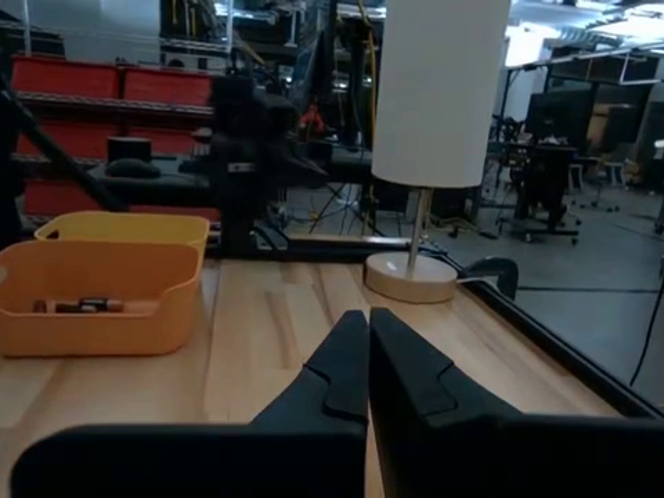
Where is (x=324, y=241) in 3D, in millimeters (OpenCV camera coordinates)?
(-15, -14, 829)

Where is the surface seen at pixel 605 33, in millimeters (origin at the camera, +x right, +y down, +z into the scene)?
(3005, -2371, 5090)

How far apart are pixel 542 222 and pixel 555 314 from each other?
2208 millimetres

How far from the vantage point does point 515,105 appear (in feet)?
17.301

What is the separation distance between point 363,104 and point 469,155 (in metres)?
0.858

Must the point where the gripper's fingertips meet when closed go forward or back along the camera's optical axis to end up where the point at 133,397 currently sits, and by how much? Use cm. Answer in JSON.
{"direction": "forward", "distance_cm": 26.3}

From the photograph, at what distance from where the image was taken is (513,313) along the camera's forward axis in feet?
1.993

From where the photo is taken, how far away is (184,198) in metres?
1.061

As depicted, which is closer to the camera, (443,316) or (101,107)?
(443,316)

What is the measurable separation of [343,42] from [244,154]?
954mm

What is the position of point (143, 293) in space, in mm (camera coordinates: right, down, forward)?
(-230, 55, 538)

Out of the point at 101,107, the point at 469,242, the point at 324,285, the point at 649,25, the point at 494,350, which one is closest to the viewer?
the point at 494,350

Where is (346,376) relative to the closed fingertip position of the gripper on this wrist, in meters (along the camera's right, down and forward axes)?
(-0.003, 0.001, -0.038)

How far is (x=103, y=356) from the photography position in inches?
16.73

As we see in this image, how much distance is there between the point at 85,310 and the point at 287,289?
258 mm

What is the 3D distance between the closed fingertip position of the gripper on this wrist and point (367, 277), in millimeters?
577

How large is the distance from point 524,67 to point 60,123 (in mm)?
4683

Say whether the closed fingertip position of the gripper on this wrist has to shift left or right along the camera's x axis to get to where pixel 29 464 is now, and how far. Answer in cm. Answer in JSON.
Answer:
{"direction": "left", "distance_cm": 3.0}

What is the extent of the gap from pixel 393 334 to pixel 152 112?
2.925 m

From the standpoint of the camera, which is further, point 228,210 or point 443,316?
point 228,210

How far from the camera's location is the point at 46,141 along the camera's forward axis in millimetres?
652

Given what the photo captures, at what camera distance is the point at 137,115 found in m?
2.663

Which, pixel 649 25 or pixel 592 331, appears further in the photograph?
pixel 649 25

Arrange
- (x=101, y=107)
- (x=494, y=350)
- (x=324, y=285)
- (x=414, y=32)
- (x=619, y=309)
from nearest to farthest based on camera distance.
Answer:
1. (x=494, y=350)
2. (x=414, y=32)
3. (x=324, y=285)
4. (x=101, y=107)
5. (x=619, y=309)

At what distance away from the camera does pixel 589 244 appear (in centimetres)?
466.4

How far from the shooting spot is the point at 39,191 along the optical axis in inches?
100.65

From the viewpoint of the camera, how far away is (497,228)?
15.785ft
